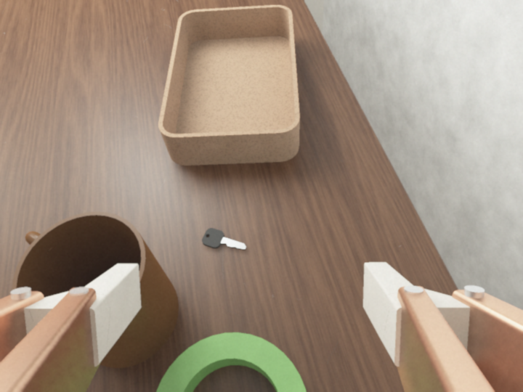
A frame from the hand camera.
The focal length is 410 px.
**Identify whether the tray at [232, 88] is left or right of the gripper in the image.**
Left

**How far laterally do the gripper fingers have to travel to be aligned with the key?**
4.2 centimeters left

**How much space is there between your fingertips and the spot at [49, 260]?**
23.9 centimeters

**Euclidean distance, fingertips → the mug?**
25.6 centimeters

